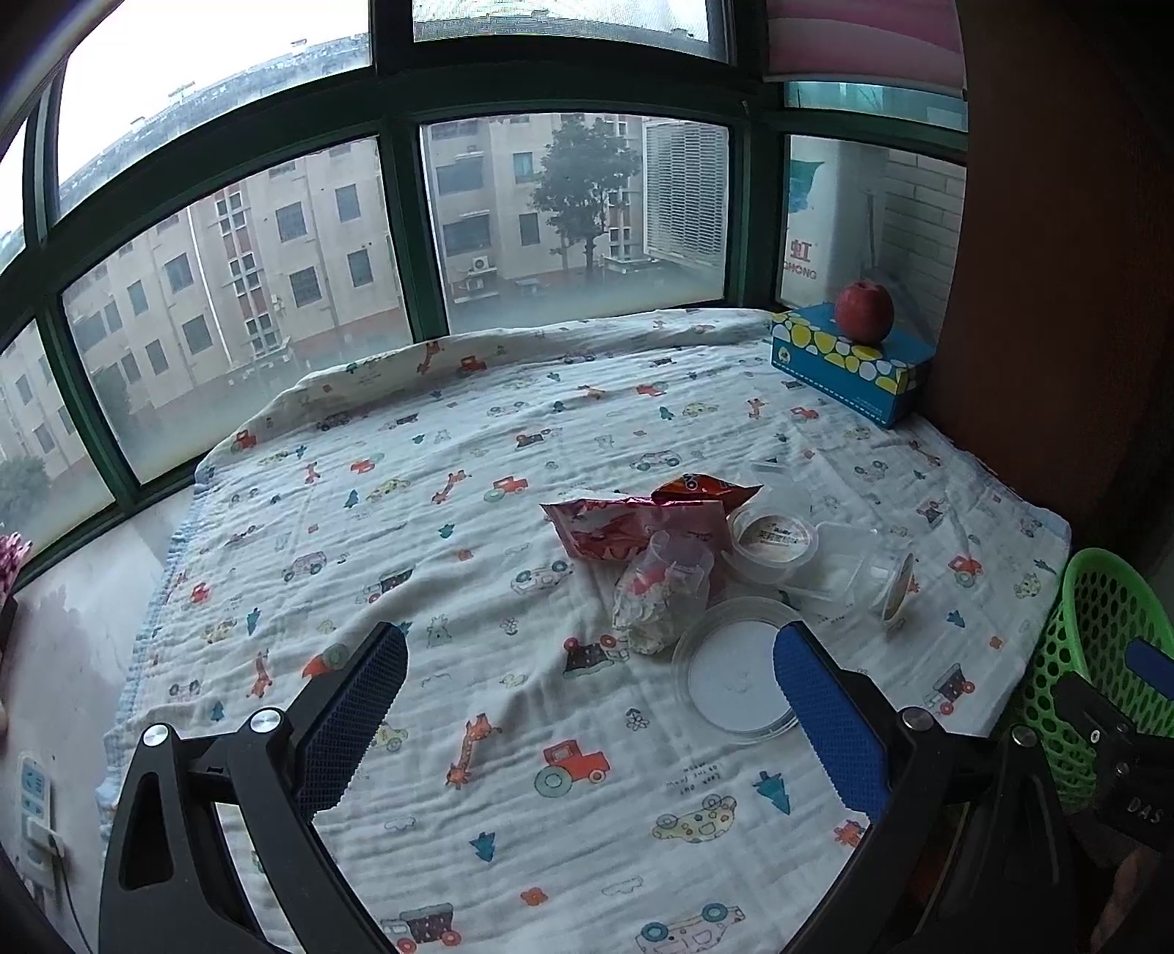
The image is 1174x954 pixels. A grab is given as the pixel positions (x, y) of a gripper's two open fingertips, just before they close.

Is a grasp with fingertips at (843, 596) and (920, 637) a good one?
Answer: No

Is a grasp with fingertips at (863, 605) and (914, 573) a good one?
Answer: Yes

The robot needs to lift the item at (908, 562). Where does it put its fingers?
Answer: [[876, 574], [907, 608]]

